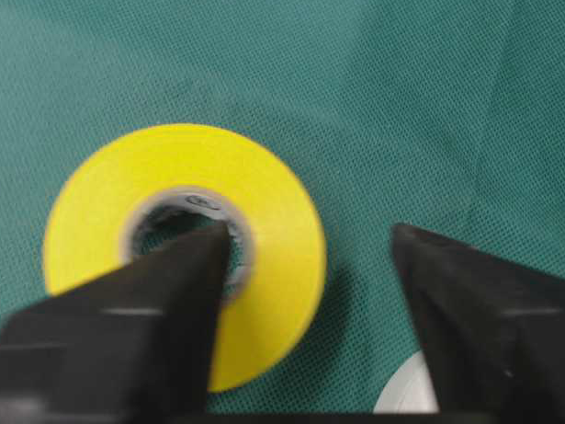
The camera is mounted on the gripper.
range to the surface at x=482, y=75 (inches): 8.2
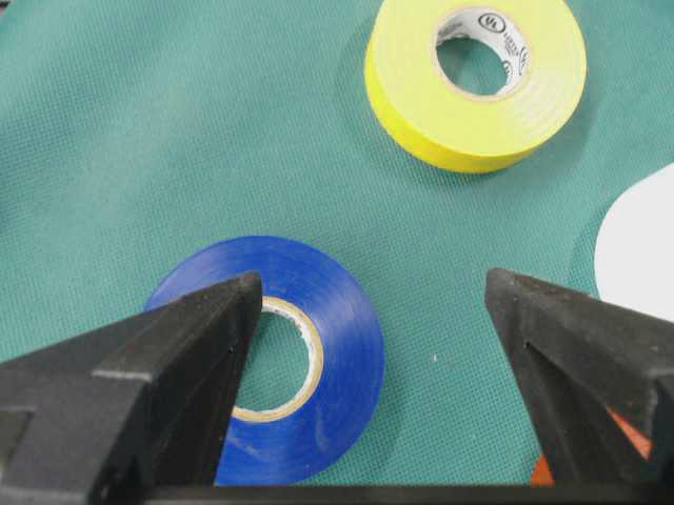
range to the surface at x=590, y=218 (inches): 9.5
